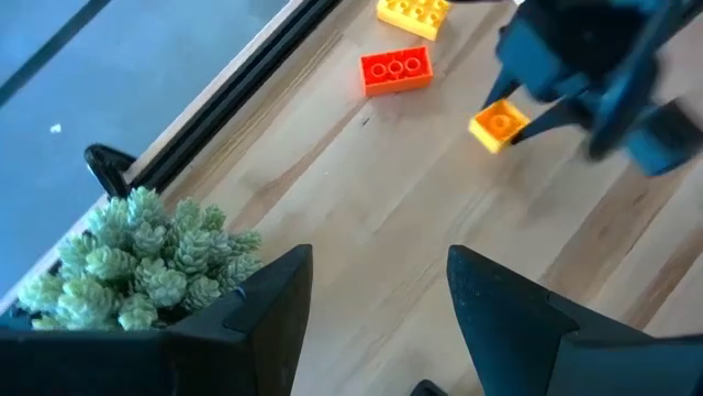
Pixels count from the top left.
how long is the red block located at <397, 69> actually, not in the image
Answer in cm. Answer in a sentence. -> End to end, the red block located at <397, 69> spans about 6.6 cm.
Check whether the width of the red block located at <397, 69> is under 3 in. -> yes
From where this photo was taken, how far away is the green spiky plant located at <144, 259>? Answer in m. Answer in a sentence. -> The estimated depth of the green spiky plant located at <144, 259> from the camera is 0.214 m.
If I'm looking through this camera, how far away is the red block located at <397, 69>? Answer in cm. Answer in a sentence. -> From where the picture was taken, the red block located at <397, 69> is about 34.0 cm away.
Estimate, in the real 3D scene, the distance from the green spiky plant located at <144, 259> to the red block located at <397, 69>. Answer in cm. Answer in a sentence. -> Measured in 3D, the distance from the green spiky plant located at <144, 259> to the red block located at <397, 69> is 26.4 cm.
